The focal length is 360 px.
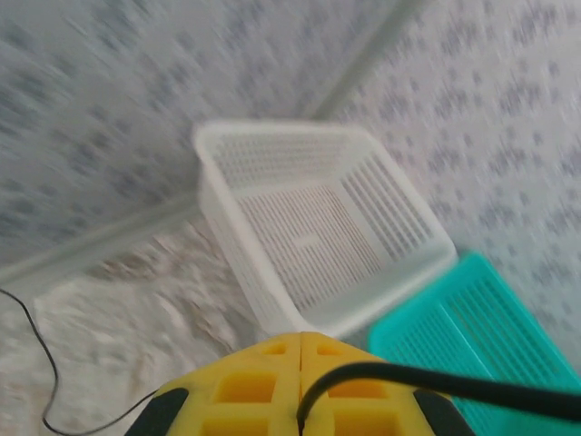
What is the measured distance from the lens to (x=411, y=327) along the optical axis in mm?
536

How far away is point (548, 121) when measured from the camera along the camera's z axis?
465mm

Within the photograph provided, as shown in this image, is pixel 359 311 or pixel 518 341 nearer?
pixel 359 311

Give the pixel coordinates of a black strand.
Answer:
(437, 381)

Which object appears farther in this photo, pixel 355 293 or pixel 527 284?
pixel 527 284

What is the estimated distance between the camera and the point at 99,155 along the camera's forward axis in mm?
312

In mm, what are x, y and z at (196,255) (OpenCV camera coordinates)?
(-114, 43, 412)

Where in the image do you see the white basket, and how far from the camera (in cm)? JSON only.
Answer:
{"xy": [273, 131], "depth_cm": 45.5}

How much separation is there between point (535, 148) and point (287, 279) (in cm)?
38.2

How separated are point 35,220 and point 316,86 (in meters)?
0.406

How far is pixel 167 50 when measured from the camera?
270mm

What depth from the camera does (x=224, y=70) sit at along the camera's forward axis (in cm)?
34.3

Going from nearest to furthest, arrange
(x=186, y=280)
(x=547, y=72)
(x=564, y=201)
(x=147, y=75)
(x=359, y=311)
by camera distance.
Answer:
(x=147, y=75)
(x=359, y=311)
(x=186, y=280)
(x=547, y=72)
(x=564, y=201)

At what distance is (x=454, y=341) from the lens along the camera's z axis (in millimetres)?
570

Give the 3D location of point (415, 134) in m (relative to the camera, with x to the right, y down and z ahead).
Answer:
(0.192, -0.133, 0.567)

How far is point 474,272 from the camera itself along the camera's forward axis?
1.866 feet

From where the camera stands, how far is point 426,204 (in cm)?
56.5

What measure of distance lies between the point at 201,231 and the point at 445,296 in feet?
1.378
